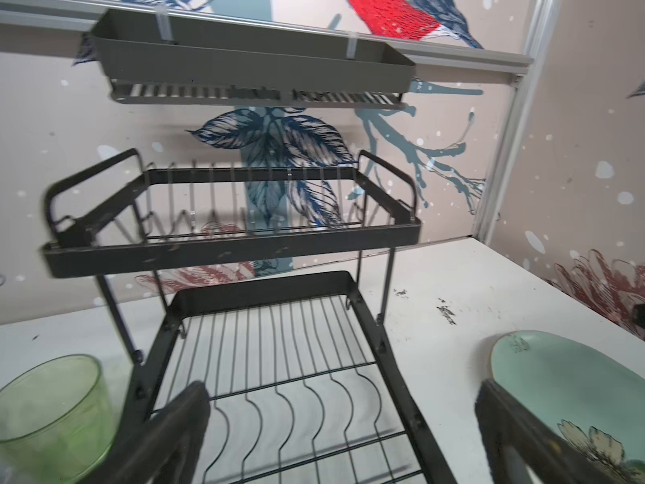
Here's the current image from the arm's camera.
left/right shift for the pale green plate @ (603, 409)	33.5 centimeters right
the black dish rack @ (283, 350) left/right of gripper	left
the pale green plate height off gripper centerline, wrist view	24.8 centimeters down
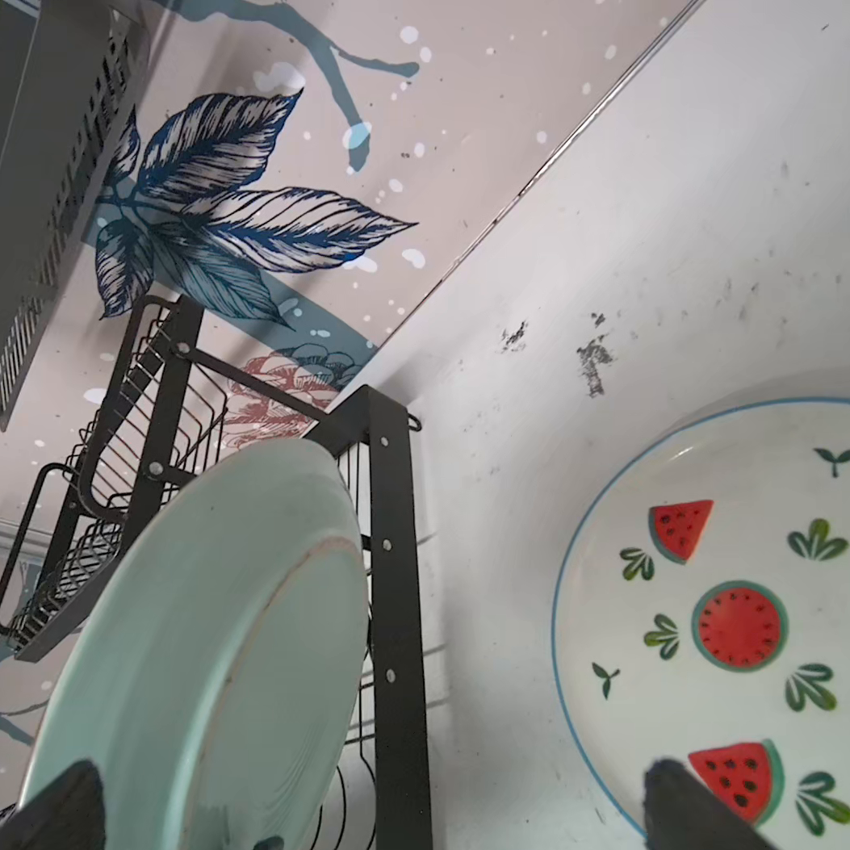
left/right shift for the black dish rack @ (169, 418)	13.0 centimeters left
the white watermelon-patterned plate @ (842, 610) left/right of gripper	right
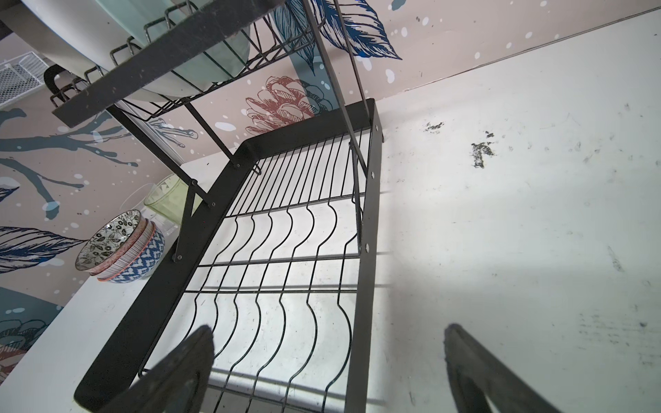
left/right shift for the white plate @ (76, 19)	18.1 centimeters left
